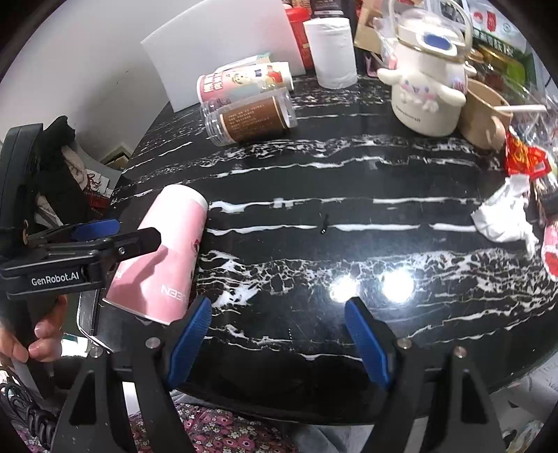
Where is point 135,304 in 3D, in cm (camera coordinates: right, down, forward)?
(-11.7, 5.2, 14.3)

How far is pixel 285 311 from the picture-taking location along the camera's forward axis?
0.596ft

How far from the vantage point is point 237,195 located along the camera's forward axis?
25.2 centimetres

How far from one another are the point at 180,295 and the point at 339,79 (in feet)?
1.296

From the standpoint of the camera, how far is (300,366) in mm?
158

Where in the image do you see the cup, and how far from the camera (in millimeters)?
[164,254], 174 millimeters

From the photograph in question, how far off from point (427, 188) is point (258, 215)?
0.620 ft

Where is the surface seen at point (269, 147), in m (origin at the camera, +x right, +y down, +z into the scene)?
(-0.011, -0.127, 0.273)

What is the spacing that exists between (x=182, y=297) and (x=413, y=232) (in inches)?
8.72

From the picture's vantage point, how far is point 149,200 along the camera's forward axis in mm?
314

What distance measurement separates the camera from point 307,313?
17.6 centimetres

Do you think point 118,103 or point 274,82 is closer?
point 274,82

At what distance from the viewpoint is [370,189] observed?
205 mm

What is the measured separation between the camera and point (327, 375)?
0.149 metres

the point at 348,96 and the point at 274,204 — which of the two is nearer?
the point at 274,204

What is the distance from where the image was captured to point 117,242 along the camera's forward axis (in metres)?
0.113

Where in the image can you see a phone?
(89, 314)

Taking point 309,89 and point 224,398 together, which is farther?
point 309,89

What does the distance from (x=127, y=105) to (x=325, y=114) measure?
0.863m
